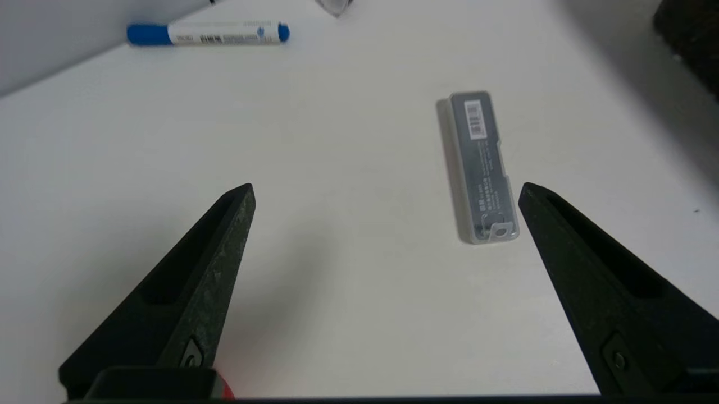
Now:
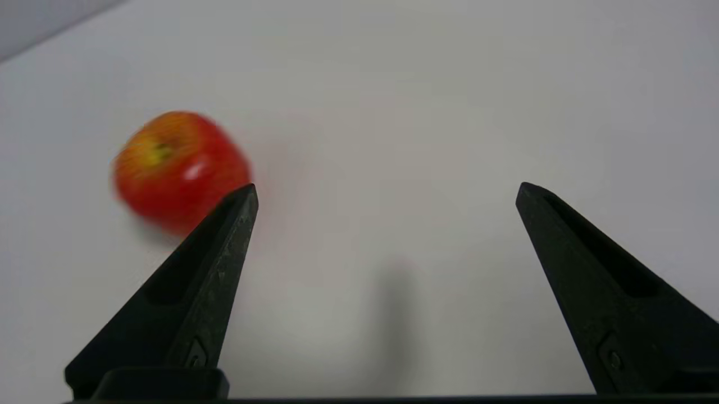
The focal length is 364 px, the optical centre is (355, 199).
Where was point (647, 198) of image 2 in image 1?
out of view
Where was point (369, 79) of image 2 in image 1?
[378, 254]
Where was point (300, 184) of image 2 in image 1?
[303, 372]
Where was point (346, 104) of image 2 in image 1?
[353, 282]
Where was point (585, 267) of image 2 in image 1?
on the gripper
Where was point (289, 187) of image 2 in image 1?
[291, 374]
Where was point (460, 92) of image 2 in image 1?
[469, 286]
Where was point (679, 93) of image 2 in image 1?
hidden
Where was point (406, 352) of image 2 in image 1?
out of view
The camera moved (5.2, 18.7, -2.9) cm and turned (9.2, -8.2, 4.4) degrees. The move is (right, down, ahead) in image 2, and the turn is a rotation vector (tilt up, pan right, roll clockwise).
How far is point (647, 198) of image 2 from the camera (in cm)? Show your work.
Same point in image 1: out of view, so can't triangulate
Estimated depth: about 23.2 cm
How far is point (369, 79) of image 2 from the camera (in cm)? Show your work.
Same point in image 1: (378, 254)
Lens distortion: small
With the camera's turn undone = (378, 254) rotated by (-9.2, 8.2, -4.4) degrees = (440, 314)
Parallax in y = 314 - 79 = 235 px
Pixels from centre = 314 - 199 = 115 px
Depth = (focal length * move down - pixels from centre * move ahead) / parallax = (364 * 18.7 - 115 * (-2.9)) / 235 = (6806.8 - (-333.5)) / 235 = 7140.3 / 235 = 30.4 cm
